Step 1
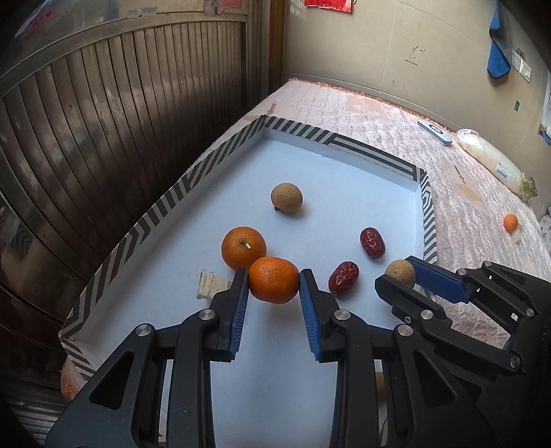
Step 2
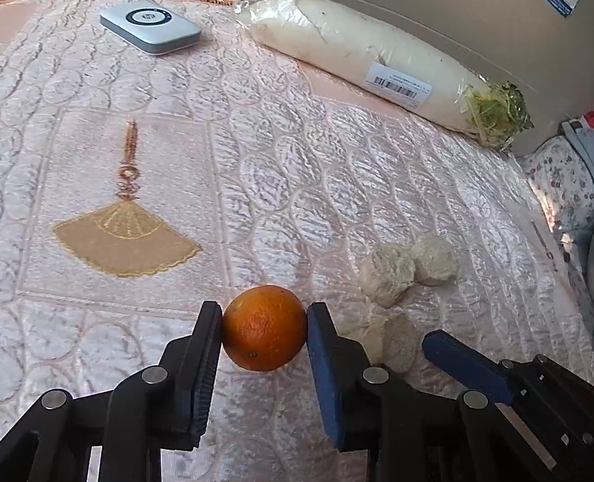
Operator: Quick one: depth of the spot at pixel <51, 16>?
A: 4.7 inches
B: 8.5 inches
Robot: B
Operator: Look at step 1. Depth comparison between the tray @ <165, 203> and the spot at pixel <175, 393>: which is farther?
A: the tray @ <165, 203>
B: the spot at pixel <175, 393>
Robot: A
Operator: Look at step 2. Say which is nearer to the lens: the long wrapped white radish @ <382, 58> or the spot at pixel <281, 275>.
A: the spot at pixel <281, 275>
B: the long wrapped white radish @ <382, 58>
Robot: A
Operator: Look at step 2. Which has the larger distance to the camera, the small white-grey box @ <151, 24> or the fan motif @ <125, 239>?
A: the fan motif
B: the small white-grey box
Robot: B
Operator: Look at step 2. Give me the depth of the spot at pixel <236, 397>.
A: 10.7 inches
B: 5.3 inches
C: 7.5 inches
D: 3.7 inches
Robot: B
